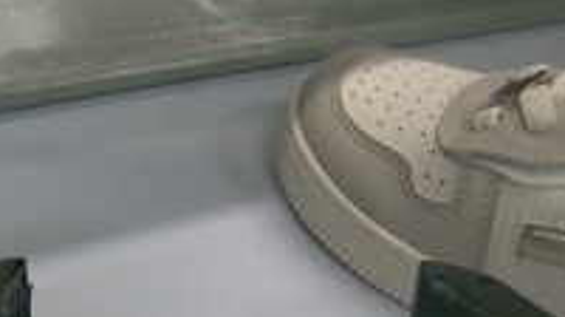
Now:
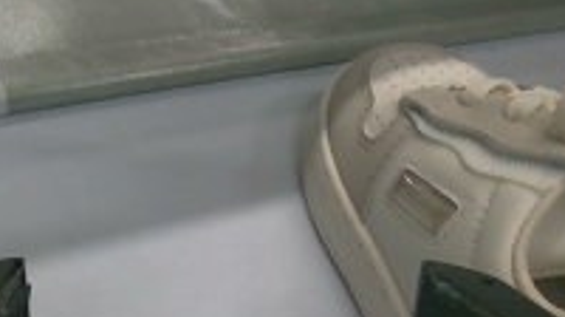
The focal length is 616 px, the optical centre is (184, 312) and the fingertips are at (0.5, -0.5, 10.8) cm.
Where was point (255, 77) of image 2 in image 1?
[241, 74]
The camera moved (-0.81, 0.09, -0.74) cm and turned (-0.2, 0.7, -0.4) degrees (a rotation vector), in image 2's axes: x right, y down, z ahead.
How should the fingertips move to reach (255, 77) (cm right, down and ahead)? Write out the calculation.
Same point in image 1: (241, 74)
Lens distortion: small
With the camera's turn undone = (241, 74) rotated by (0.2, -0.7, 0.4) degrees = (235, 72)
Parallax in x = 235 - 255 = -20 px
Pixels from centre = 235 - 184 = 51 px
Depth = (focal length · move right - pixels from centre · move ahead) / parallax = (616 · (-0.81) - 51 · (-0.74)) / (-20) = (-498.96 - (-37.74)) / (-20) = -461.22 / (-20) = 23.1 cm
Right of the camera = (x - centre x) · depth / focal length = (255 - 184) · 23.1 / 616 = 2.7 cm
Down from the camera = (y - centre y) · depth / focal length = (77 - 312) · 23.1 / 616 = -8.8 cm
From the fingertips = (right, down, depth) - fingertips = (2.7, -8.8, 23.1) - (0.5, -0.5, 10.8) = (2.2, -8.3, 12.3) cm
If I closed now, would that point be between the fingertips? no
